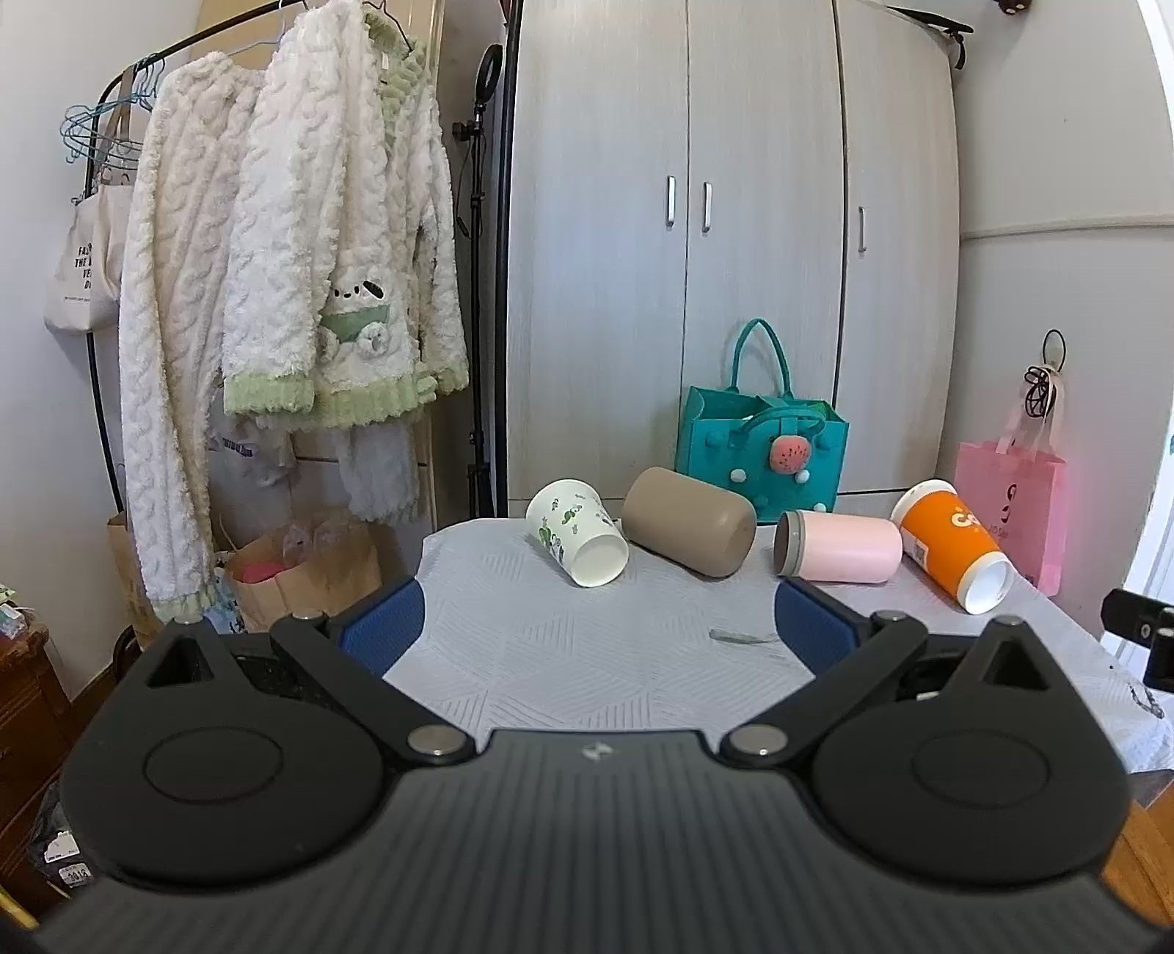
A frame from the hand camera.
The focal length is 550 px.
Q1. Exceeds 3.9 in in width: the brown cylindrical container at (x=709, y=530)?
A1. nope

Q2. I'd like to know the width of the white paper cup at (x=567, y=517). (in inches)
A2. 2.3 in

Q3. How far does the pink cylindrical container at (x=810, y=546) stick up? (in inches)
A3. 2.2 in

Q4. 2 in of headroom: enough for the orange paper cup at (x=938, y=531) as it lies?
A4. nope

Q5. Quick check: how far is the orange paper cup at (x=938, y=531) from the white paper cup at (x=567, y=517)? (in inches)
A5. 13.6 in

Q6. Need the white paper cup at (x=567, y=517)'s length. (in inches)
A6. 3.9 in

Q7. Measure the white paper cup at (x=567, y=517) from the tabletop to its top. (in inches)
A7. 2.4 in

